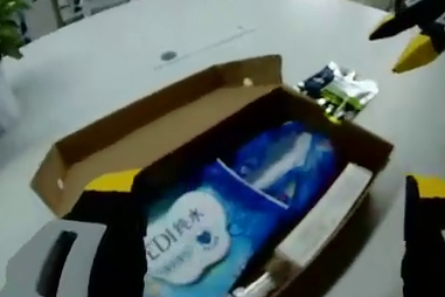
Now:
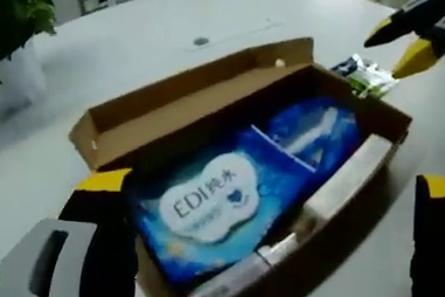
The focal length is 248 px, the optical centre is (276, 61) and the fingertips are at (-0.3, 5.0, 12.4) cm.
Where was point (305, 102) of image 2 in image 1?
[274, 129]
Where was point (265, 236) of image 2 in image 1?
[239, 277]
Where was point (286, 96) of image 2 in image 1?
[254, 123]
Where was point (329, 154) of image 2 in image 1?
[303, 187]
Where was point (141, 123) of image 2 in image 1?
[111, 153]
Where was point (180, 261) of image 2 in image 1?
out of view
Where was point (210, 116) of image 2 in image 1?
[176, 150]
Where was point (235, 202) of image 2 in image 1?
[205, 244]
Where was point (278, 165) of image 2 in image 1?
[247, 203]
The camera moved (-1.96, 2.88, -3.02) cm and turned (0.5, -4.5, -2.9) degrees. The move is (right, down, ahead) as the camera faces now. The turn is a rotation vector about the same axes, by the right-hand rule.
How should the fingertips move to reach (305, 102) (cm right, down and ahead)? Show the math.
In image 1: (274, 129)
Lens distortion: small
Without the rotation = (274, 129) rotated by (-0.5, 4.5, 2.9) degrees = (290, 132)
Parallax in y = 132 - 102 = 30 px
Pixels from centre = 132 - 61 = 71 px
Depth = (focal length * move down - pixels from centre * move ahead) / parallax = (248 * 2.88 - 71 * (-3.02)) / 30 = (714.24 - (-214.42)) / 30 = 928.66 / 30 = 31.0 cm
Right of the camera = (x - centre x) * depth / focal length = (305 - 276) * 31.0 / 248 = 3.6 cm
Down from the camera = (y - centre y) * depth / focal length = (102 - 61) * 31.0 / 248 = 5.1 cm
From the fingertips = (right, down, depth) - fingertips = (3.6, 5.1, 31.0) - (-0.3, 5.0, 12.4) = (3.9, 0.1, 18.6) cm
Would the fingertips close on that exact spot? no
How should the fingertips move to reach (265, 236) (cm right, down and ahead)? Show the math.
In image 1: (239, 277)
Lens distortion: too large to triangulate
Depth ~ 18.7 cm
Right of the camera ~ -1.0 cm
Down from the camera ~ 16.1 cm
From the fingertips = (right, down, depth) - fingertips = (-1.0, 16.1, 18.7) - (-0.3, 5.0, 12.4) = (-0.7, 11.1, 6.3) cm
Would the fingertips close on that exact spot? no
